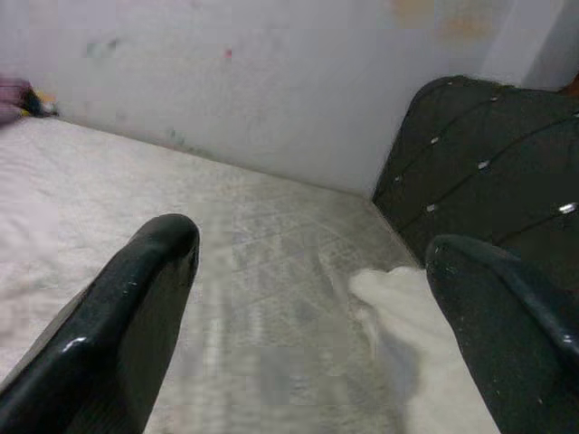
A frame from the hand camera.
**Question:** The point at <154, 266> to the point at <87, 293>, how far (millimetres)?
**Answer:** 12 millimeters

**Question:** What's the depth to the point at <103, 143> (millimetres)?
**Answer:** 1242 millimeters

**Question:** Looking at this photo, what's the depth of the point at <507, 234> (millimetres)?
**Answer:** 829 millimeters

**Question:** The point at <87, 293> is less than 100 millimeters from camera, true? (yes/no)
**Answer:** yes

**Question:** Which one is deeper in the image, the point at <487, 149> or the point at <154, 266>?
**Answer:** the point at <487, 149>

